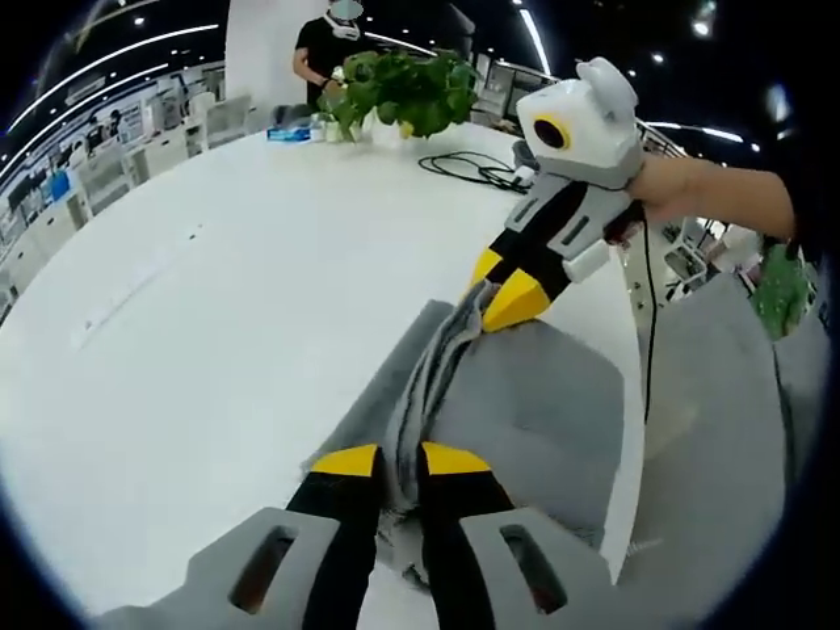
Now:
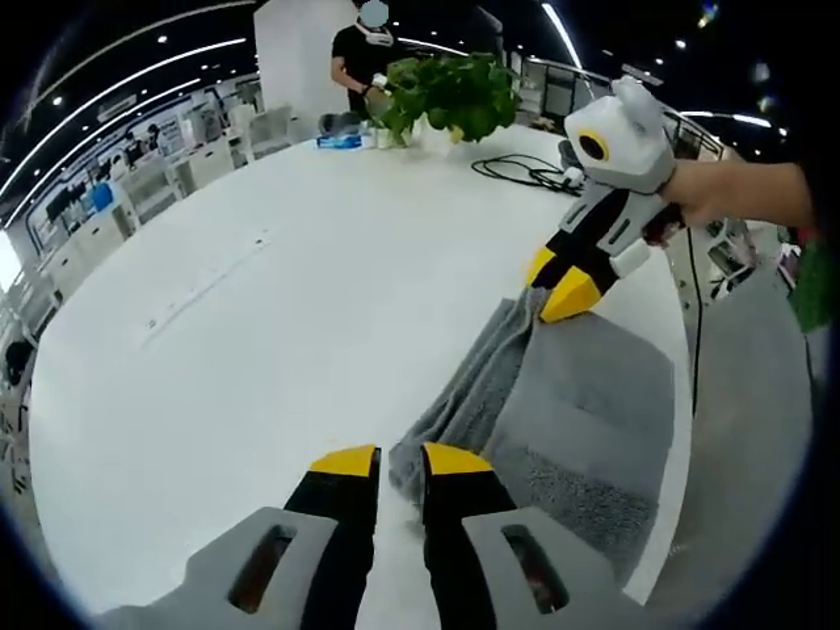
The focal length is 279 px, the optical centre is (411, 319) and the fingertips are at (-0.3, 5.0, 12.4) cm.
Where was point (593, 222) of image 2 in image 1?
[545, 219]
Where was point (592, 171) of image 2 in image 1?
[547, 161]
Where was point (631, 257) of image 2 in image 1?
[589, 261]
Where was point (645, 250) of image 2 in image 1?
[605, 252]
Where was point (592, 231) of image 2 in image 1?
[543, 230]
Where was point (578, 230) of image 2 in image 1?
[527, 229]
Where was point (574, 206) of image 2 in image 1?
[522, 202]
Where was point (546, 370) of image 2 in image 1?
[484, 386]
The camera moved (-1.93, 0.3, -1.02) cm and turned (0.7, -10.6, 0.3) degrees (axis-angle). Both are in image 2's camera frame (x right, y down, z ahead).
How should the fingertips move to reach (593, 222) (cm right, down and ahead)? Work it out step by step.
Same point in image 1: (545, 219)
Lens distortion: too large to triangulate
Depth ≈ 18.6 cm
Right of the camera ≈ 15.3 cm
Down from the camera ≈ -8.1 cm
Offset = (right, down, depth) − fingertips = (15.3, -8.1, 18.6) − (-0.3, 5.0, 12.4) = (15.6, -13.1, 6.2) cm
If I closed now, would that point be between the fingertips? no
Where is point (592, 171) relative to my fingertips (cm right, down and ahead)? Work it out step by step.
Same point in image 1: (547, 161)
Lens distortion: too large to triangulate
Depth ≈ 17.2 cm
Right of the camera ≈ 15.2 cm
Down from the camera ≈ -12.4 cm
Offset = (right, down, depth) − fingertips = (15.2, -12.4, 17.2) − (-0.3, 5.0, 12.4) = (15.5, -17.4, 4.8) cm
If I closed now, would that point be between the fingertips? no
